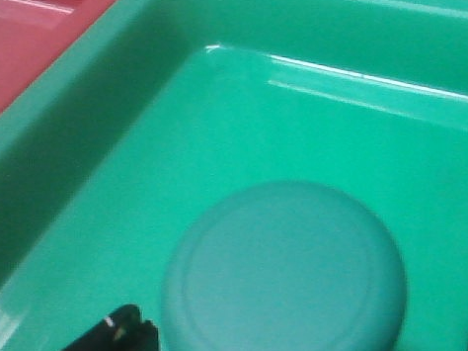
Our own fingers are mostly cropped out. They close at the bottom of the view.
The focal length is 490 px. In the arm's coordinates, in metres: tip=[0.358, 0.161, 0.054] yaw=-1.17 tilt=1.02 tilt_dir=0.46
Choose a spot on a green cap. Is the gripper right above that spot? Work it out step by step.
Green cap: pixel (282, 294)
Going straight down, the gripper lands at: (312, 336)
Error right in the image ≈ 0.001 m
Error up in the image ≈ -0.013 m (as if seen from straight overhead; perspective puts the point's pixel above the landing spot)
Image right, in the arm's axes = (cos(yaw), sin(yaw)) = (cos(-1.17), sin(-1.17)) = (0.390, -0.921)
Image up, in the arm's axes = (-sin(yaw), cos(yaw)) = (0.921, 0.390)
Move = error right × image right + error up × image up = 0.001 × (0.390, -0.921) + (-0.013) × (0.921, 0.390) = (-0.012, -0.006) m
Target = tip + move = (0.358, 0.161) + (-0.012, -0.006) = (0.346, 0.155) m
Length of the move = √((-0.012)² + (-0.006)²) = 0.013 m
Lined up (within 0.02 m)? 0.013 < 0.02, so yes
